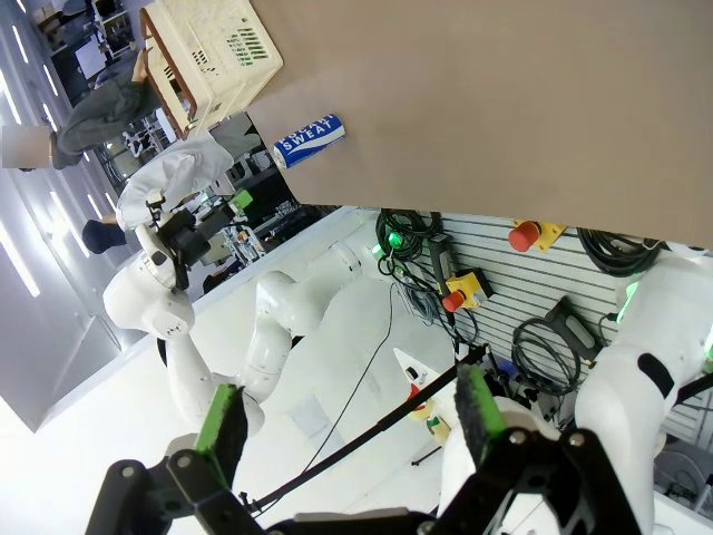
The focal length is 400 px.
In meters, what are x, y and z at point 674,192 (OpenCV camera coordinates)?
(0.285, -0.073, 0.267)

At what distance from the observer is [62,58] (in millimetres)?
4749

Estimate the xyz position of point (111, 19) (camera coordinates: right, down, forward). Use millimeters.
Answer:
(-3512, -3726, 4202)

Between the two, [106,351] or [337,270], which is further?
[106,351]

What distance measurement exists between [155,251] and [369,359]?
70.35 inches

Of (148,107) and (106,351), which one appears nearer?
(148,107)

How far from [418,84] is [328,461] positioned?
641 mm

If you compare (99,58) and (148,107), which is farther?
(99,58)

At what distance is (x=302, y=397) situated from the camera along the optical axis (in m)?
2.149

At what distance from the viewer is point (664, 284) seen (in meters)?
0.395

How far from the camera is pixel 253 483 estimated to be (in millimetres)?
2113

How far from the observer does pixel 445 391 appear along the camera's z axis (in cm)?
115.9

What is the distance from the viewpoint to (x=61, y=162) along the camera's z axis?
152.6 cm

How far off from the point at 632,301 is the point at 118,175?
24.966ft

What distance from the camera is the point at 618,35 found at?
0.227 metres

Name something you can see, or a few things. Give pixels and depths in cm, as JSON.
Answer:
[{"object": "blue can", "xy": [310, 138], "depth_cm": 68.2}]

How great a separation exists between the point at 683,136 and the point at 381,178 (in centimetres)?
52.3

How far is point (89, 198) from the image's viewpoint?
16.671 ft
